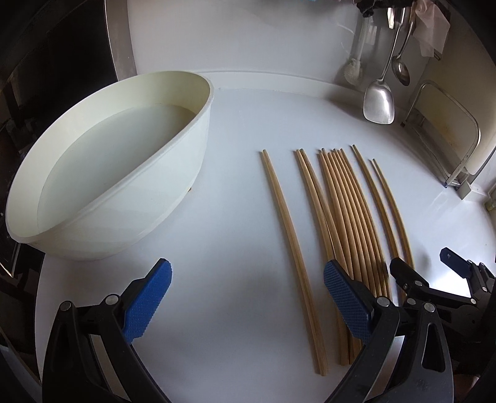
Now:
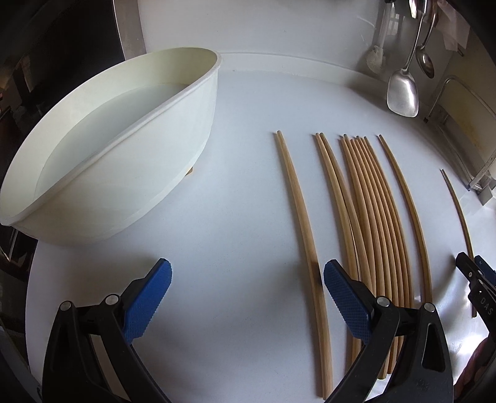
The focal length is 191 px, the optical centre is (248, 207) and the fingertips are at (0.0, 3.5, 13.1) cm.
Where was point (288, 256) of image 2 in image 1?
[278, 261]
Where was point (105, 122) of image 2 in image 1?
[103, 143]
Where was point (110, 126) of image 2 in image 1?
[110, 148]
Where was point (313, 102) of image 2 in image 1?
[294, 118]
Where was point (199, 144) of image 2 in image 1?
[197, 168]
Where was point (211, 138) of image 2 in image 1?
[205, 159]
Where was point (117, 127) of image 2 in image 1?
[117, 149]
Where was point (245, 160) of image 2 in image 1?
[236, 178]
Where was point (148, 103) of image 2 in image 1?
[144, 125]
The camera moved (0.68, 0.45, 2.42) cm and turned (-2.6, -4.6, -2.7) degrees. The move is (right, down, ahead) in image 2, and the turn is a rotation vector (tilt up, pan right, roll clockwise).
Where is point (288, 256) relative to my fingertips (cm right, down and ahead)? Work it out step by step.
Same point in image 1: (278, 261)
Lens distortion: small
Corrected for the turn = (278, 261) rotated by (2.6, 4.6, 2.7) degrees = (291, 254)
Parallax in x = 291 − 288 = 3 px, too small to triangulate
Depth by eye ≈ 12.3 cm
Right of the camera = (x − centre x) × depth ÷ focal length = (288 − 248) × 12.3 ÷ 191 = 2.6 cm
Down from the camera = (y − centre y) × depth ÷ focal length = (256 − 207) × 12.3 ÷ 191 = 3.2 cm
From the fingertips = (right, down, depth) − fingertips = (2.6, 3.2, 12.3) − (0.0, 3.5, 13.1) = (2.6, -0.3, -0.8) cm
Is that point where the fingertips would close? maybe
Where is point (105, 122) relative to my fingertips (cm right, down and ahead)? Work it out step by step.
Same point in image 1: (103, 143)
Lens distortion: too large to triangulate
Depth by eye ≈ 17.4 cm
Right of the camera ≈ -18.3 cm
Down from the camera ≈ -10.9 cm
From the fingertips = (right, down, depth) − fingertips = (-18.3, -10.9, 17.4) − (0.0, 3.5, 13.1) = (-18.3, -14.4, 4.3) cm
Is that point where the fingertips would close? no
